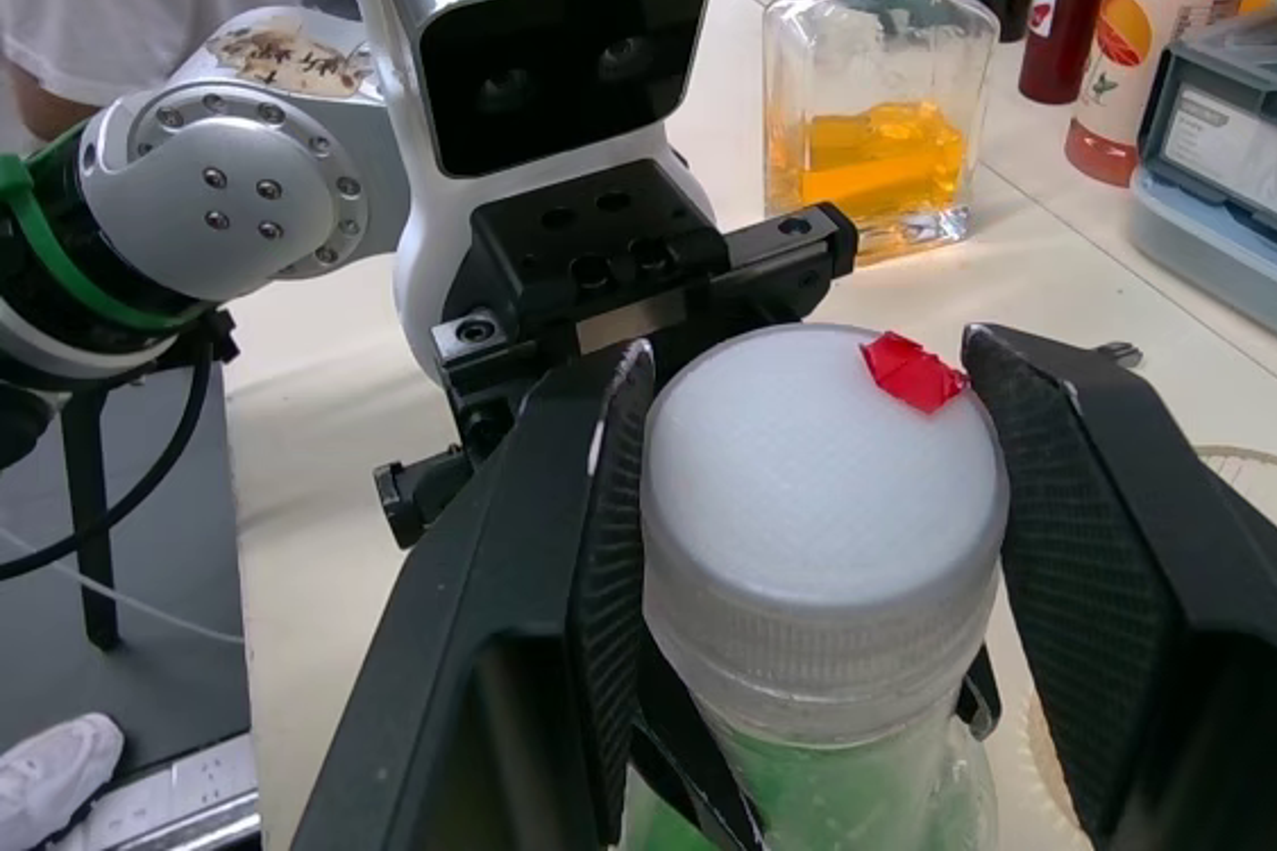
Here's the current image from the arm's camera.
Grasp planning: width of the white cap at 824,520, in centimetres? Around 3.3 cm, I'd say.
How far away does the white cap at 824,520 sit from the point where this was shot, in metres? 0.081 m from the camera.
